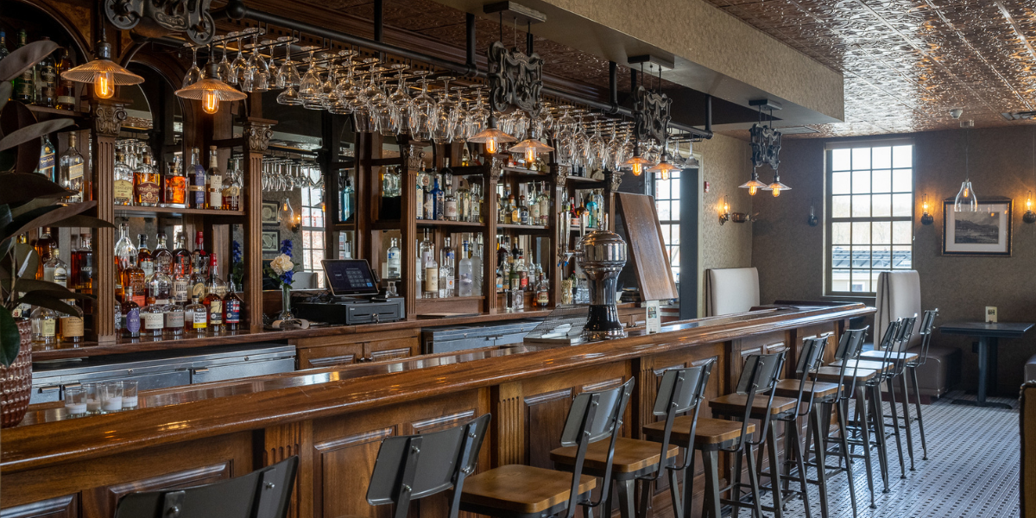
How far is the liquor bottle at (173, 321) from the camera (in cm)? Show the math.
Opposite edges: (174, 303), (173, 336)
Real span ≈ 17.3 cm
Apparent span = √((174 - 173)² + (336 - 303)²) = 33 px
Focal length ≈ 830 px
Depth = focal length · real span / apparent span = 830 · 17.3 / 33 = 435.1 cm
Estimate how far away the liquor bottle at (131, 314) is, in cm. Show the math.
Opposite edges: (130, 287), (130, 337)
Real span ≈ 24.8 cm
Apparent span = 337 - 287 = 50 px
Depth = focal length · real span / apparent span = 830 · 24.8 / 50 = 411.7 cm
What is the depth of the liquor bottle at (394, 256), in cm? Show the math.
Opposite edges: (393, 237), (393, 279)
Real span ≈ 29.8 cm
Apparent span = 279 - 237 = 42 px
Depth = focal length · real span / apparent span = 830 · 29.8 / 42 = 588.9 cm
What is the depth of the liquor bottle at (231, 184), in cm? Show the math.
Opposite edges: (232, 158), (231, 210)
Real span ≈ 29.5 cm
Apparent span = √((232 - 231)² + (210 - 158)²) = 52 px
Depth = focal length · real span / apparent span = 830 · 29.5 / 52 = 470.9 cm
